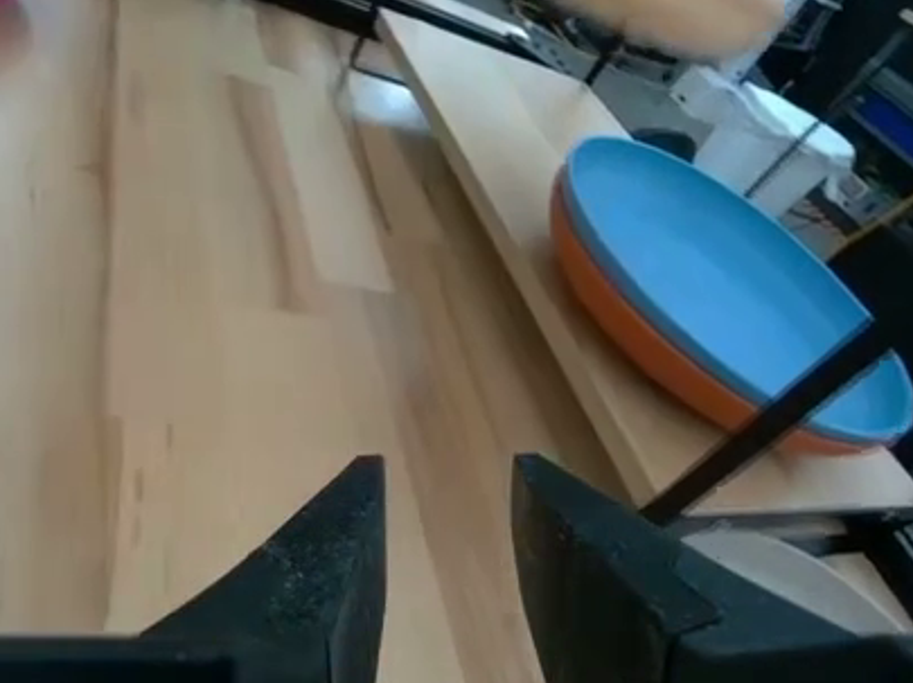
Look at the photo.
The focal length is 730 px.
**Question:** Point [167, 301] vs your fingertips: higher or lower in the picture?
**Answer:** Higher

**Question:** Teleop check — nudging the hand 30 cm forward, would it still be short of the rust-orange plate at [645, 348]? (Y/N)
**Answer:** N

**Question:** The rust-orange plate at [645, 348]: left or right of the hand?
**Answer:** Right

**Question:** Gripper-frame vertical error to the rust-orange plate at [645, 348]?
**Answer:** Down: 4.3 cm

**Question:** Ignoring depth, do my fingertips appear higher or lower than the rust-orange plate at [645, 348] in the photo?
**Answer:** Lower

